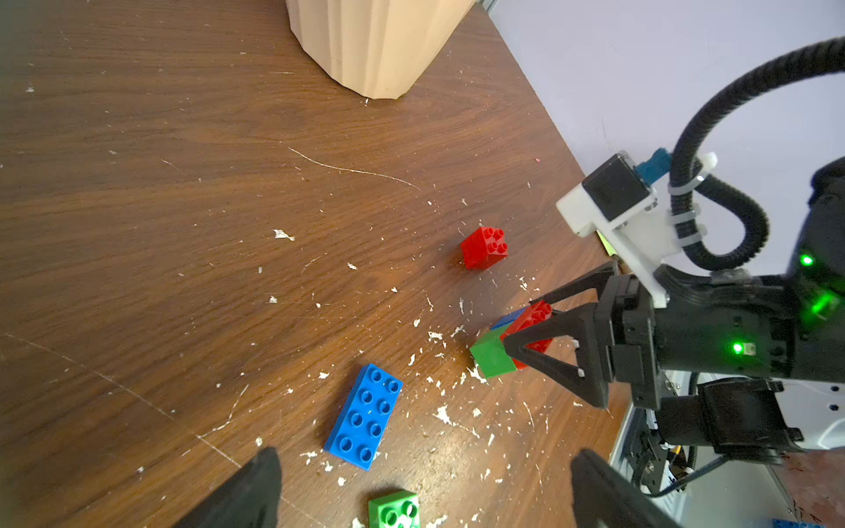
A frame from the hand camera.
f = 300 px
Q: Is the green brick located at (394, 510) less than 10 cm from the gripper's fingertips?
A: no
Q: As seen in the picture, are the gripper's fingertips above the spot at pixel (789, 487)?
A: Yes.
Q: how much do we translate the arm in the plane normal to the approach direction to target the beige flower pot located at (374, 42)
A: The end effector points straight at the beige flower pot located at (374, 42) after shifting 4.6 cm to the left and 15.1 cm up.
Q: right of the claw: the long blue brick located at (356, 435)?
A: no
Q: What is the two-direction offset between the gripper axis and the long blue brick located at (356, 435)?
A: The alignment correction needed for the long blue brick located at (356, 435) in the gripper's own frame is 4.6 cm to the left and 9.6 cm down.
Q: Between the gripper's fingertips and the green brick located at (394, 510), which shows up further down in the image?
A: The green brick located at (394, 510) is further down in the image.
